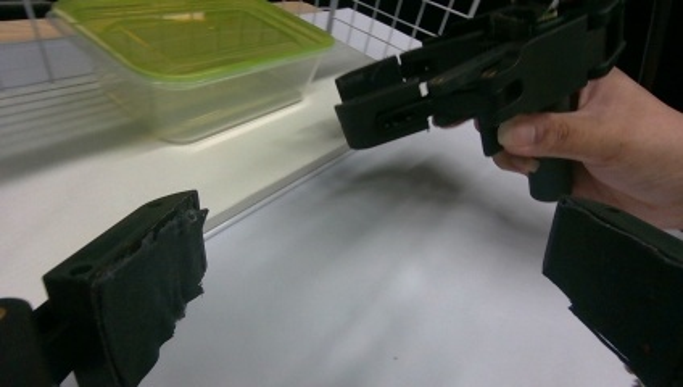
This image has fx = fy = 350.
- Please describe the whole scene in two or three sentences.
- A clear plastic container with a green lid rests on a white surface, with white wire mesh behind it. On the right, a hand holds a black device with a grip and jaw-like parts at its front. Two dark gripper fingers extend into view from the lower left and lower right.
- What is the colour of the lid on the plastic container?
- Yellowish green
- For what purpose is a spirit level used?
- A spirit level is used to check whether a surface is perfectly horizontal or vertical.
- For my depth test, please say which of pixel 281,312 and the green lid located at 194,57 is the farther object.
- The green lid located at 194,57
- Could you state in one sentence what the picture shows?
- The picture shows a hand holding a black gripper-like device near a lidded plastic container on a white surface, seen from between two dark gripper fingers.
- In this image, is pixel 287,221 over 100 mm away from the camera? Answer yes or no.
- Yes
